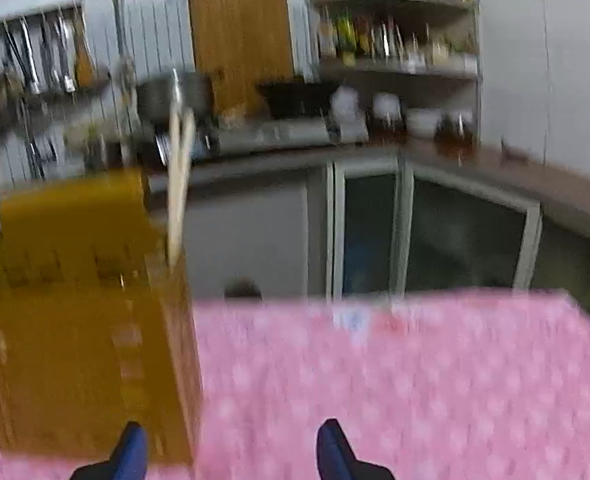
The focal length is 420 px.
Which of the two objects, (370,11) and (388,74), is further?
(388,74)

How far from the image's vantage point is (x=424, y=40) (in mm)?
1643

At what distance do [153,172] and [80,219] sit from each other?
2.852ft

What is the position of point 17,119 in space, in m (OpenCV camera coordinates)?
(-0.912, -0.464, 1.161)

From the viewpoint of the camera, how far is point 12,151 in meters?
1.222

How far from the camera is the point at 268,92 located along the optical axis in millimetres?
1380

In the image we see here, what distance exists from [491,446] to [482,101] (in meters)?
1.726

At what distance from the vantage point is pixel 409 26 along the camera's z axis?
5.435ft

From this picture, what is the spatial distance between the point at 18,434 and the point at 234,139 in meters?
1.022

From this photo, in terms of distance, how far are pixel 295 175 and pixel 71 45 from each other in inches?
35.68

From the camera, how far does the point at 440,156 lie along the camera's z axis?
4.213ft

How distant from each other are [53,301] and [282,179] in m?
1.101

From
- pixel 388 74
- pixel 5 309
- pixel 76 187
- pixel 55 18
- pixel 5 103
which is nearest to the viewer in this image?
pixel 5 309

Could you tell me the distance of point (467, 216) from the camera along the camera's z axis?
1232 millimetres

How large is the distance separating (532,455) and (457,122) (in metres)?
1.644

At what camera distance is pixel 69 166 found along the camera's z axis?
4.255 feet

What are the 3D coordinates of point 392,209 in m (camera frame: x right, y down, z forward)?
(0.350, -0.114, 1.465)

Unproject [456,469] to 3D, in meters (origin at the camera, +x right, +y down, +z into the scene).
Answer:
(0.112, 0.141, 0.228)

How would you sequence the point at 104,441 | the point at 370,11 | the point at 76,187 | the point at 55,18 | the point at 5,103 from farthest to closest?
the point at 370,11
the point at 55,18
the point at 5,103
the point at 76,187
the point at 104,441

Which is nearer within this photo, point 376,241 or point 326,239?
point 326,239

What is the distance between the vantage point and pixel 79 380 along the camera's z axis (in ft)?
0.637

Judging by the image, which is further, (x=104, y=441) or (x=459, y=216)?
(x=459, y=216)

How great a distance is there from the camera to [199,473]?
22.3 centimetres
